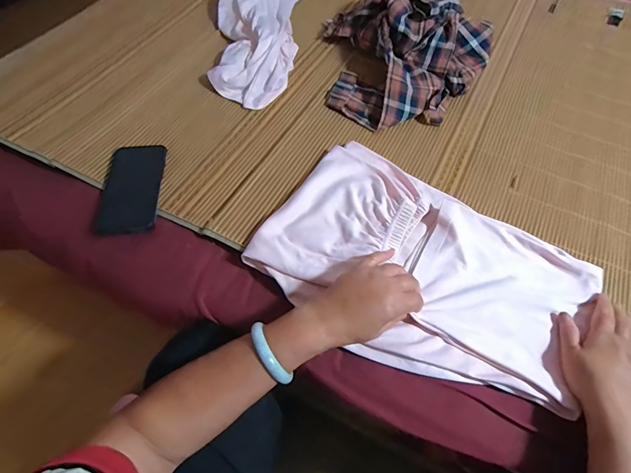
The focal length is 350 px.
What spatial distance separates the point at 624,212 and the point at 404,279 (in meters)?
0.429

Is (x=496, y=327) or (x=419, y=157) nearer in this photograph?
(x=496, y=327)

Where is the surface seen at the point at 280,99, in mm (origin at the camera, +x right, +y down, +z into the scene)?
(-62, -255, 669)

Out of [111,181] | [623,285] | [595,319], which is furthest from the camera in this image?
[111,181]

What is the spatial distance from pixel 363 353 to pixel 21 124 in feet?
2.216

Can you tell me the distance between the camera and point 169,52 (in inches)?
29.26

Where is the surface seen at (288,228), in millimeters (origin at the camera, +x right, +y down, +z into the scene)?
(-36, -11, 517)

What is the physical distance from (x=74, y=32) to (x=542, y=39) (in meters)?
0.998

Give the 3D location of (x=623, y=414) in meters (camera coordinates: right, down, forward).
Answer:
(0.320, 0.184, 0.337)

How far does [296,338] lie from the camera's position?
38.9cm

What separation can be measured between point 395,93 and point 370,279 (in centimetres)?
37.5

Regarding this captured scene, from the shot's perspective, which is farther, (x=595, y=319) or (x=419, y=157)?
(x=419, y=157)

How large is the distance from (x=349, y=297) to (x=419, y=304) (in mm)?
85

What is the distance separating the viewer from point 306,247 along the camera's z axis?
505mm

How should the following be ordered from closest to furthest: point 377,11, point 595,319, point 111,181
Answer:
point 595,319 → point 111,181 → point 377,11

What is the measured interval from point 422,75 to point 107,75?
58.7 centimetres

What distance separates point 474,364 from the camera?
41.1 centimetres

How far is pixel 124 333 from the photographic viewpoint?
1.043 meters

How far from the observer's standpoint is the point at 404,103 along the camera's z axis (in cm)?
61.3

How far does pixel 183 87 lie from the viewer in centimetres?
68.7

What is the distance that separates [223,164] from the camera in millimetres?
596

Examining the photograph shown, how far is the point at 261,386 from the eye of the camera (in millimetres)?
385

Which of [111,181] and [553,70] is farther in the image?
[553,70]
